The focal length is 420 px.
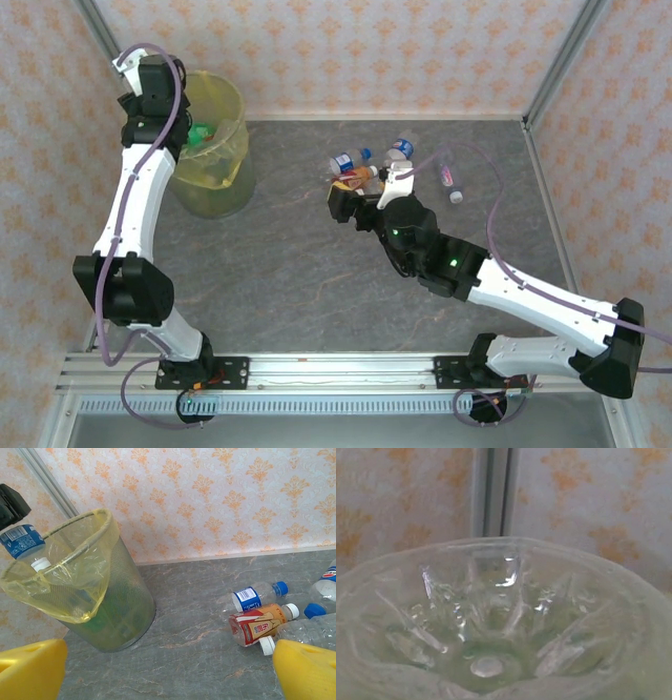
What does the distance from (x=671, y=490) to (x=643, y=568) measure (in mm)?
95

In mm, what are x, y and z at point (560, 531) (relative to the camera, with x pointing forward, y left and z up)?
(482, -64, 49)

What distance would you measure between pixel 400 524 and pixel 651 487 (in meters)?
0.236

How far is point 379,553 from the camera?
0.392 metres

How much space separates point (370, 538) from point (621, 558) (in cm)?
25.8

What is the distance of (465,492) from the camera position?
18.17 inches

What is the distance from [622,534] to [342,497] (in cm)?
27.3

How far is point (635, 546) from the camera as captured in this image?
1.416 ft

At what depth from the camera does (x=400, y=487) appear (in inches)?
14.59

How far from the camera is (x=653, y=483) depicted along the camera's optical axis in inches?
15.03

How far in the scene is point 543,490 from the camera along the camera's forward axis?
464mm

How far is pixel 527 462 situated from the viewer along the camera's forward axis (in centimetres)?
45.4

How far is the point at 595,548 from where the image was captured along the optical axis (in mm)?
465

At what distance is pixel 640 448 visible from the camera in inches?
14.55

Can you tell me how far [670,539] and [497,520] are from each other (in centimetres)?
20.1

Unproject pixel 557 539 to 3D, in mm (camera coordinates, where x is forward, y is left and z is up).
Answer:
(491, -63, 40)

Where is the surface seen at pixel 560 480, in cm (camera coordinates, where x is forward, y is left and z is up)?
(44.2, -5.9, 9.9)
